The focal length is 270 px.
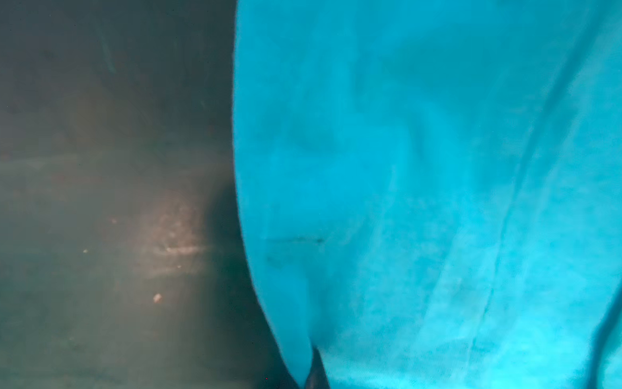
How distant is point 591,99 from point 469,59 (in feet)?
0.110

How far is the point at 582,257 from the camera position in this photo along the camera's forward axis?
3.32 inches

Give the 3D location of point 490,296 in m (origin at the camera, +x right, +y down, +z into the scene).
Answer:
(0.058, 0.030, 0.087)

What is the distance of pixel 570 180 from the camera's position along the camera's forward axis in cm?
7.6

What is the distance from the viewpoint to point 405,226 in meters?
0.077

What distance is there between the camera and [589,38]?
6.5cm

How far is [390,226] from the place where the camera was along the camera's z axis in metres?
0.077

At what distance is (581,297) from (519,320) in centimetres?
2.1

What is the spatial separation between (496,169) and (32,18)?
0.115 metres

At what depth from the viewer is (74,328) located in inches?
3.21

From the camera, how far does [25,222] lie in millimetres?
70

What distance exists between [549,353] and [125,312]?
0.145 metres

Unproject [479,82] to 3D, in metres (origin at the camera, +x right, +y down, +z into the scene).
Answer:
(0.041, -0.026, 0.067)

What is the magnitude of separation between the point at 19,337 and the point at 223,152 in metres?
0.087

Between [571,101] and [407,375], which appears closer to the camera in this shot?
[571,101]

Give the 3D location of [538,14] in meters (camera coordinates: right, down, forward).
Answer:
(0.052, -0.038, 0.062)

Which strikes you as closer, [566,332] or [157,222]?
[157,222]

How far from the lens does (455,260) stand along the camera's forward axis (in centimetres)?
8.2

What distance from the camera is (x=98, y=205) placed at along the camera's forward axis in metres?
0.070

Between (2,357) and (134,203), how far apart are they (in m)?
0.070

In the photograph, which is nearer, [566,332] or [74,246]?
[74,246]
